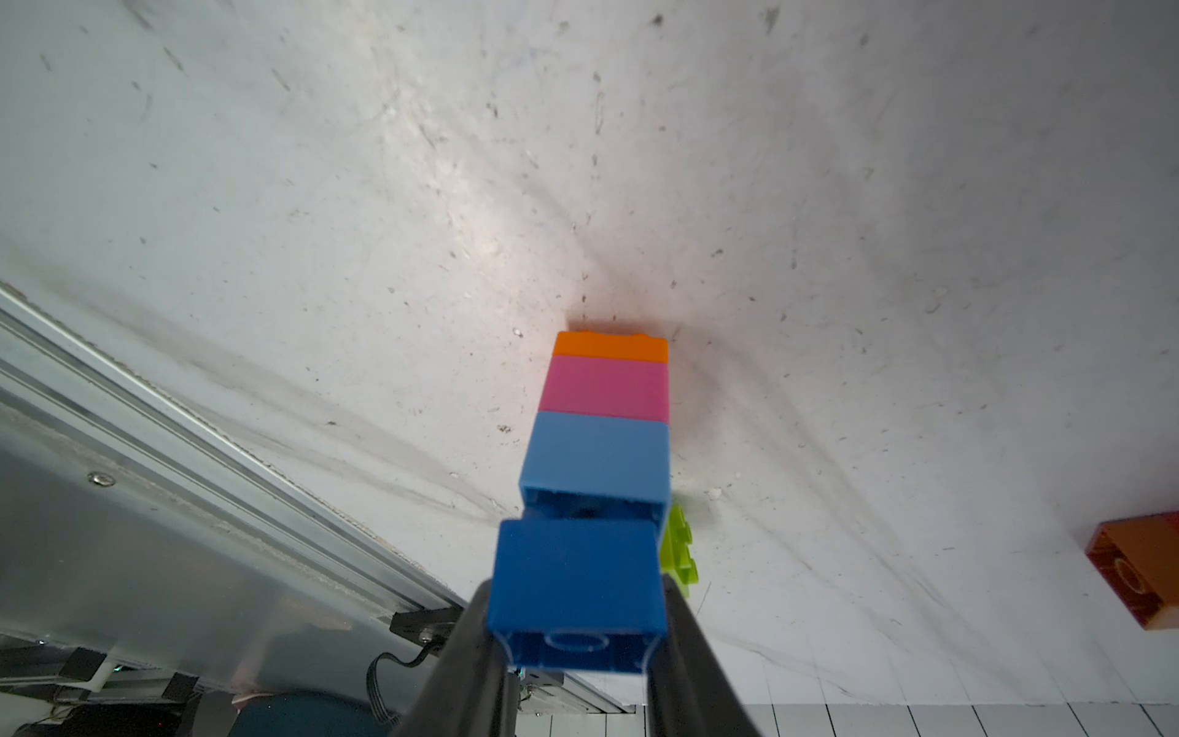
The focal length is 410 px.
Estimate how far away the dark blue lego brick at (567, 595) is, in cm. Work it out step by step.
Physical span ≈ 3.0 cm
Opposite edges: (490, 594), (662, 597)
Apparent span = √((662 − 490)² + (597 − 594)²) = 172 px
Depth = focal length × physical span ÷ apparent span = 410 × 3.0 ÷ 172 = 7.2 cm
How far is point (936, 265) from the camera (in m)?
0.098
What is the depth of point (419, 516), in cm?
20.9
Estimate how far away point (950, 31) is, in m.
0.069
